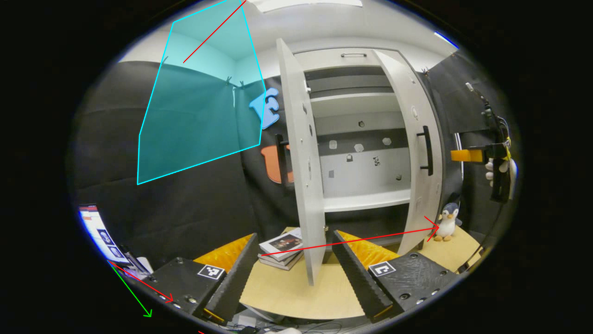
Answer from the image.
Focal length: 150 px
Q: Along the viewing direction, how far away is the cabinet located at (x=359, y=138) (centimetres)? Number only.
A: 69.3
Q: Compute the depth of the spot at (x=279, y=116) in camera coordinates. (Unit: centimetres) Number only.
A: 100.7
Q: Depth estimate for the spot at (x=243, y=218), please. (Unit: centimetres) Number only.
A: 101.9
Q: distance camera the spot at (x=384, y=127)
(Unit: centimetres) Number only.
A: 64.7
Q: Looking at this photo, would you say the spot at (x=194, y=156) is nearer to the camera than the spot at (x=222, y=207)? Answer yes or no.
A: yes
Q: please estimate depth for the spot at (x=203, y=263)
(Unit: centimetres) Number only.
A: 7.0
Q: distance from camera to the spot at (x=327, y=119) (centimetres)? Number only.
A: 72.1
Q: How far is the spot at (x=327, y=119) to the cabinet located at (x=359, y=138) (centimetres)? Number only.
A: 19.9
